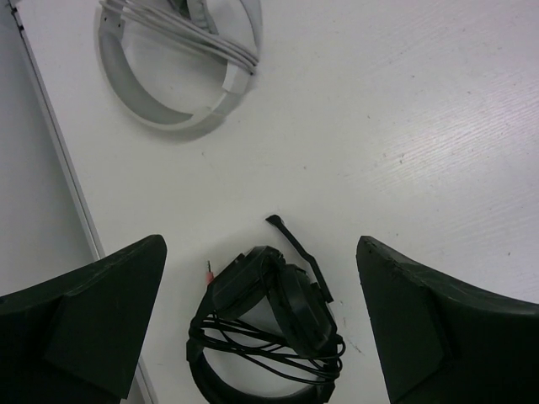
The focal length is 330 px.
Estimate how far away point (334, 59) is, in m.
0.357
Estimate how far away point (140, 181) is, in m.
0.415
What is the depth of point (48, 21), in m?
0.444
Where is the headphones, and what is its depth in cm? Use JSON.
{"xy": [261, 273], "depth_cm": 30.8}
